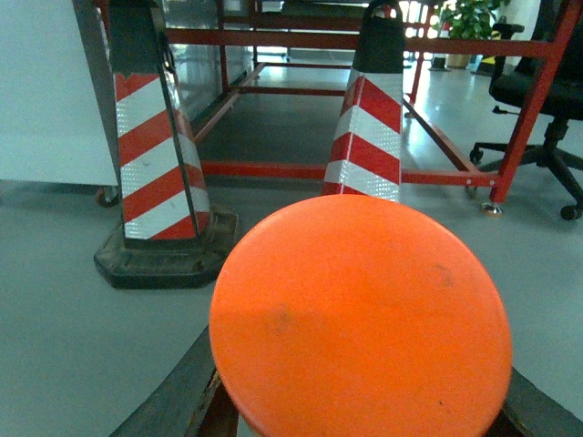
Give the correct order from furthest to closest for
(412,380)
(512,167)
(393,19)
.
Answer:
(512,167) → (393,19) → (412,380)

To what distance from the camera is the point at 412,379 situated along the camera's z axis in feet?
0.199

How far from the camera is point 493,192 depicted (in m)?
1.325

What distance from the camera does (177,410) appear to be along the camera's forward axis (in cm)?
6.3

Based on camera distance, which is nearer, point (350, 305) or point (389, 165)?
point (350, 305)

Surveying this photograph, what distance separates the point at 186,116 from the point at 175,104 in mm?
72

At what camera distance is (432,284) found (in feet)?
0.206

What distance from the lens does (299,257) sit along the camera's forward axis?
64 millimetres

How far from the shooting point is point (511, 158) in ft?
4.029

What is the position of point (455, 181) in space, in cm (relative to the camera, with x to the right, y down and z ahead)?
(55.7, -15.8, 128.7)

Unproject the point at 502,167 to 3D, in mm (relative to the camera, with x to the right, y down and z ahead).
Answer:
(714, -204, 1270)

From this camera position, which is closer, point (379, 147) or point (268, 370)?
point (268, 370)

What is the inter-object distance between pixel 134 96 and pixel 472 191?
129.8cm

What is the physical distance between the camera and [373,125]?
2.868 feet

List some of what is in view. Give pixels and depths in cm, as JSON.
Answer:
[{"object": "orange disc", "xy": [360, 314], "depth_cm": 6.2}]

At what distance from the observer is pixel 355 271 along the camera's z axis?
0.063 meters

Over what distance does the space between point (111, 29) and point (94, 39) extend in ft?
1.057

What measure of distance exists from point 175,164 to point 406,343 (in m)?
0.886
